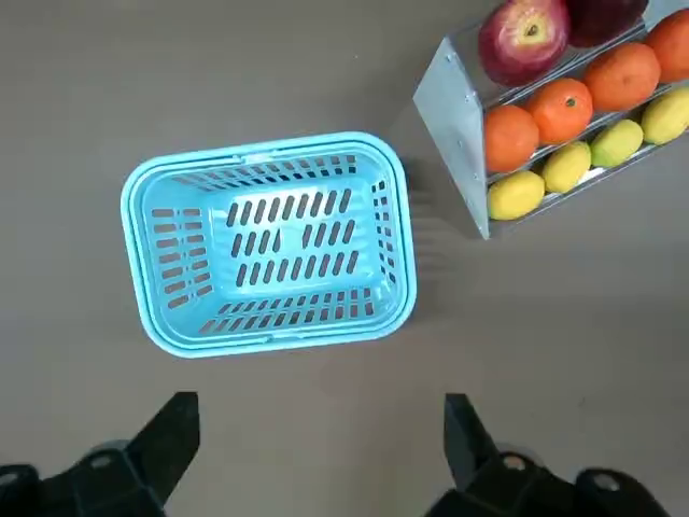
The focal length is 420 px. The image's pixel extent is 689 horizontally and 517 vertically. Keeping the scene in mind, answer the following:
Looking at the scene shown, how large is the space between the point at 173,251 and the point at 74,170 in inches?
10.10

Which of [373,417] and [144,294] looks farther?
[373,417]

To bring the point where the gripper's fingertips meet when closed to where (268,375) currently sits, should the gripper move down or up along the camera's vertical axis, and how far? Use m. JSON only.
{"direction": "down", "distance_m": 0.128}

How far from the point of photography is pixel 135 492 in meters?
0.080

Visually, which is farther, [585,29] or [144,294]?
[144,294]

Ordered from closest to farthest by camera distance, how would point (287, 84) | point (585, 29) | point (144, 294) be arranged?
point (585, 29)
point (144, 294)
point (287, 84)

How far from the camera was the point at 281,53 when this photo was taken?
615 millimetres

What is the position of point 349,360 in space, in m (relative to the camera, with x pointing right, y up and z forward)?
(0.005, -0.153, 0.668)

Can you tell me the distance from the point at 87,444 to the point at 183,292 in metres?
0.373

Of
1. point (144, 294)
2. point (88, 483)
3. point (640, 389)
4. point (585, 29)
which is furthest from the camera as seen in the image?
point (640, 389)

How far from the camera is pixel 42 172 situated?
2.112 feet

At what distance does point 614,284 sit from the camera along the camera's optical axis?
644 millimetres

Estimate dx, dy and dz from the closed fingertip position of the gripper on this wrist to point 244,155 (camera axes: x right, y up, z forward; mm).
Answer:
(-104, 171, 306)

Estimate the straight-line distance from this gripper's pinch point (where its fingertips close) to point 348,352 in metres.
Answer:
0.519

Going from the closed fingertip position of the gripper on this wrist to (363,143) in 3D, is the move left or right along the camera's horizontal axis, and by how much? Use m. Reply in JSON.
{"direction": "right", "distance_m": 0.027}

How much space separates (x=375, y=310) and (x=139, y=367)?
422 mm

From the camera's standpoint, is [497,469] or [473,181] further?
[473,181]

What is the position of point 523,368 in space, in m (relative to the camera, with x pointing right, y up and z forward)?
(0.283, -0.167, 0.664)

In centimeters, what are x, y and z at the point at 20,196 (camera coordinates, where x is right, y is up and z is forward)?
(-51.0, 10.6, 64.9)

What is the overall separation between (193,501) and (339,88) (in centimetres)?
71.5

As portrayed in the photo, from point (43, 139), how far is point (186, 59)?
255 millimetres

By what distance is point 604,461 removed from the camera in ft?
2.227

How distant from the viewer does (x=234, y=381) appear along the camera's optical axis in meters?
0.677

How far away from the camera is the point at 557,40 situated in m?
0.366

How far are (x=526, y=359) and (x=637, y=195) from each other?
0.300 metres

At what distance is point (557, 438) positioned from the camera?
26.62 inches

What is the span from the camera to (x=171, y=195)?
529 millimetres
